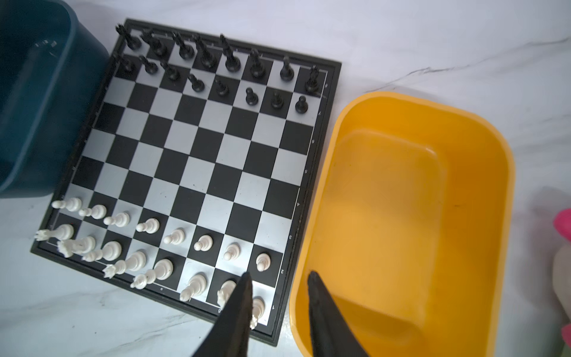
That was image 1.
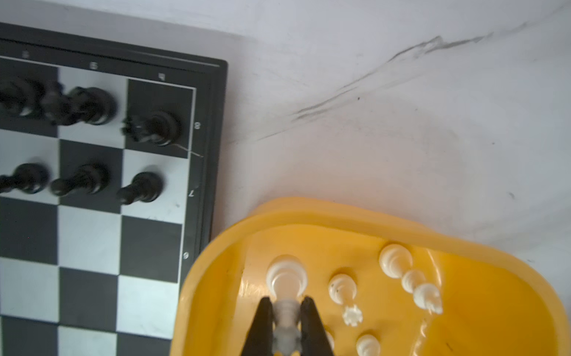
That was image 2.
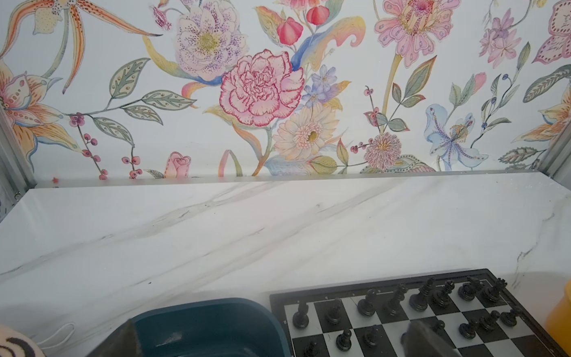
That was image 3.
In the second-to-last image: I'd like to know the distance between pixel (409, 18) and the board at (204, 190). 150 millimetres.
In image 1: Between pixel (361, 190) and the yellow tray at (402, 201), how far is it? 49 millimetres.
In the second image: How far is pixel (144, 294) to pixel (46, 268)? 59 millimetres.
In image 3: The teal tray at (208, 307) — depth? 262 millimetres.
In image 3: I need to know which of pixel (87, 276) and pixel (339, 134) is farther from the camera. Pixel (339, 134).
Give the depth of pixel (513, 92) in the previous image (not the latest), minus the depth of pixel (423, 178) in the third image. -474 millimetres.
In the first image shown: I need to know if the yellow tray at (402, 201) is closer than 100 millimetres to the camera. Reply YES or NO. NO.
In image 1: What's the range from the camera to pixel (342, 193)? 246 millimetres.
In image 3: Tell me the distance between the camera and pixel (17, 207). 416 millimetres.
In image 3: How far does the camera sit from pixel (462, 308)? 347 millimetres.
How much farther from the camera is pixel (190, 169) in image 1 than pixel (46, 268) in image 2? 100 millimetres.
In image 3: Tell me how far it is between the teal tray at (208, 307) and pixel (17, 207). 394 millimetres.
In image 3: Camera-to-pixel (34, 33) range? 388 millimetres.
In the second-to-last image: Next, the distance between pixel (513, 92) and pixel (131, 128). 211 millimetres.
